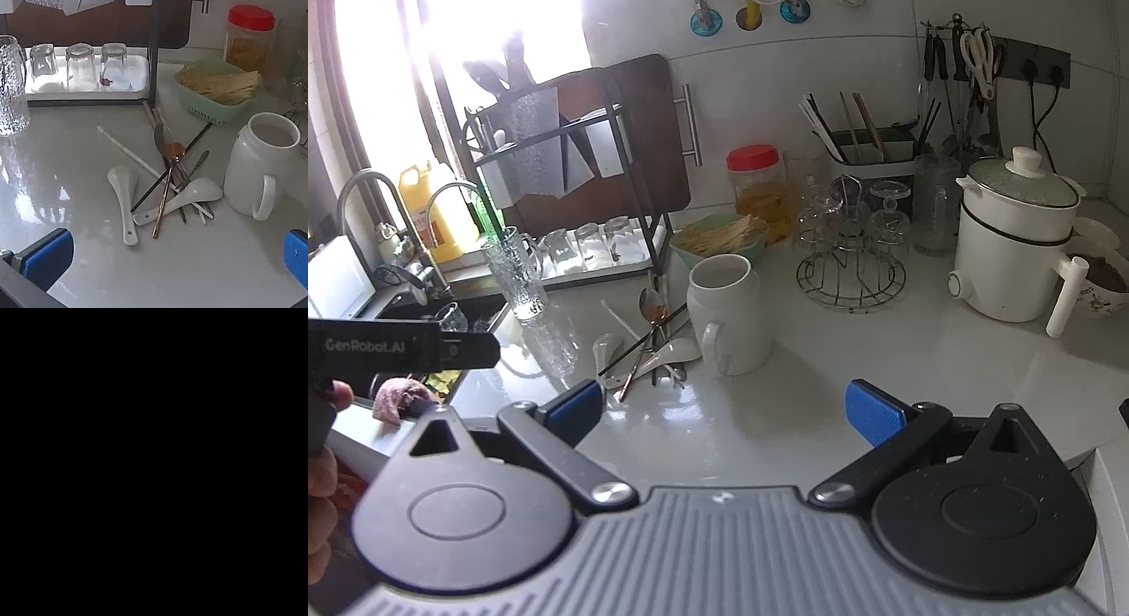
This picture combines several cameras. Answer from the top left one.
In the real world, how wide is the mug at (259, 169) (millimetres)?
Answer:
82
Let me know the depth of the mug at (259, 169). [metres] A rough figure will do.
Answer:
0.40
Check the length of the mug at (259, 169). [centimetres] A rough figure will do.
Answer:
14
